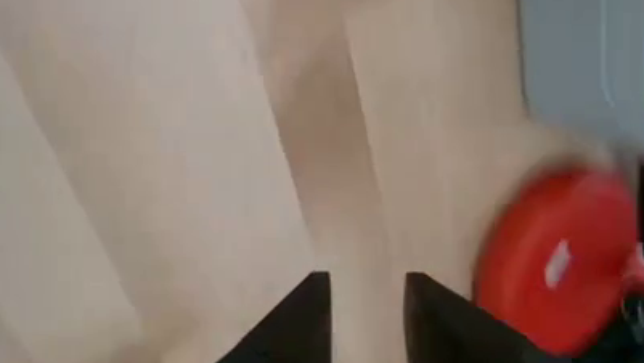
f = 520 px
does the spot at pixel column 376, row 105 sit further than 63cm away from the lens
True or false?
false

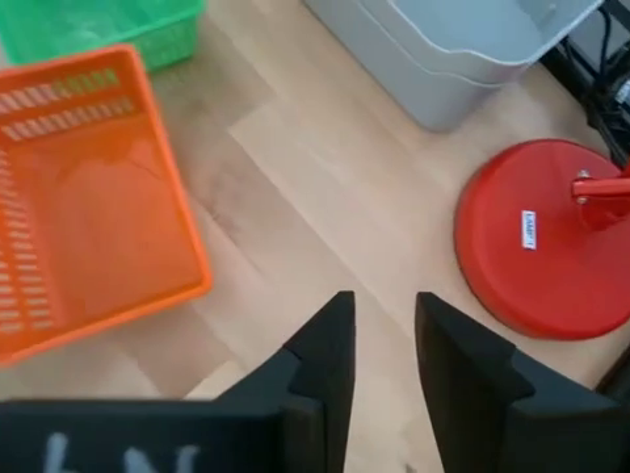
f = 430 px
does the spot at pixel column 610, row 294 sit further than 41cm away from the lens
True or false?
false

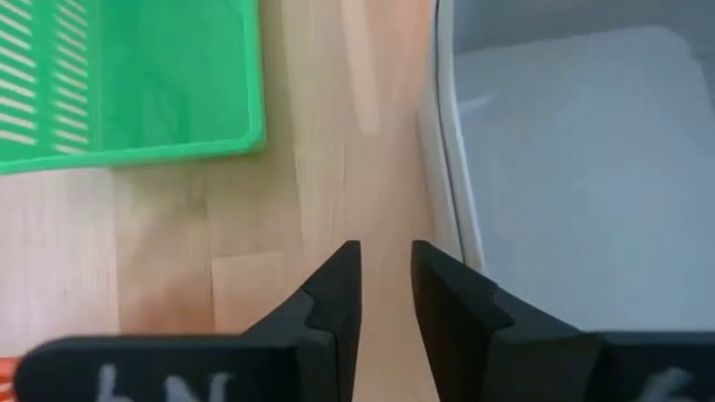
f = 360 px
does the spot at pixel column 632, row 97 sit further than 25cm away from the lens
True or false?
false

